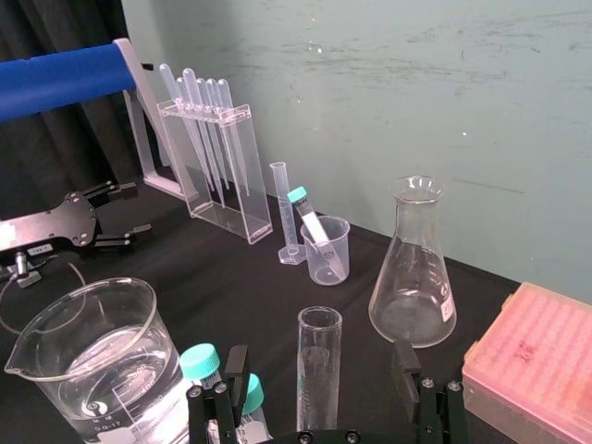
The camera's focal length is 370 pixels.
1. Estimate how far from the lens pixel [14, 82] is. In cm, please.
about 49.0cm
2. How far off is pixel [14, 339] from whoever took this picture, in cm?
about 42.8cm
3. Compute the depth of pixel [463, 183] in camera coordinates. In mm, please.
about 683mm
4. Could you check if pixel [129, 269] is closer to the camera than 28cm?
no
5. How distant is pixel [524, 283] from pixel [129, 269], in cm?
about 48.7cm
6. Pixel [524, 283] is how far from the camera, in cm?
about 32.7cm
